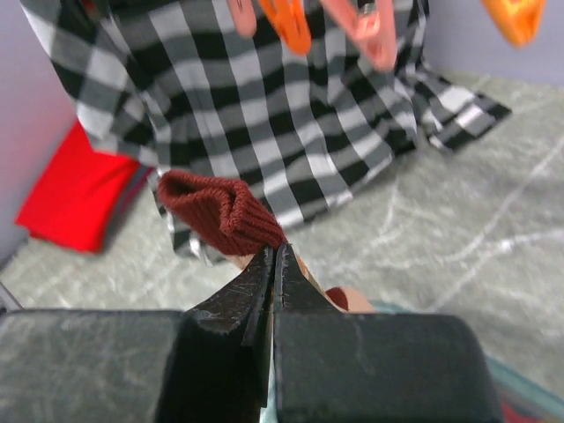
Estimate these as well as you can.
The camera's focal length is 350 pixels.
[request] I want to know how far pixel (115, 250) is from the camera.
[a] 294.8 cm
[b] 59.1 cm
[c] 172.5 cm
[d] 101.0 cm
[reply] b
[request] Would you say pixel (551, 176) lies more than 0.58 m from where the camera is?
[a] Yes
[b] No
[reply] b
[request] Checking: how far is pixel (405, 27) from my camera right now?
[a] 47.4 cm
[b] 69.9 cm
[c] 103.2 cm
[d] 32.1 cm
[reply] a
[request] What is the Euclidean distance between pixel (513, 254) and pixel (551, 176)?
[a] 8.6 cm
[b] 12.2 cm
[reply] b
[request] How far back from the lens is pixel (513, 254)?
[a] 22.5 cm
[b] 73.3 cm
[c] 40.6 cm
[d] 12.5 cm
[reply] c
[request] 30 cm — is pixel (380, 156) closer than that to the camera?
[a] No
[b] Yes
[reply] a
